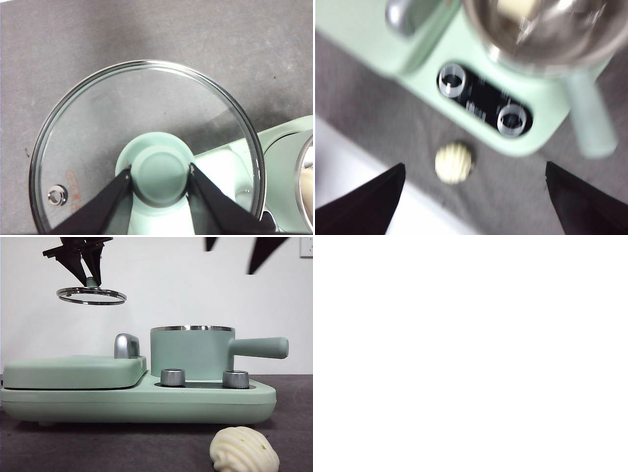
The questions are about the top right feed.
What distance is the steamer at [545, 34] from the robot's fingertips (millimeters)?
161
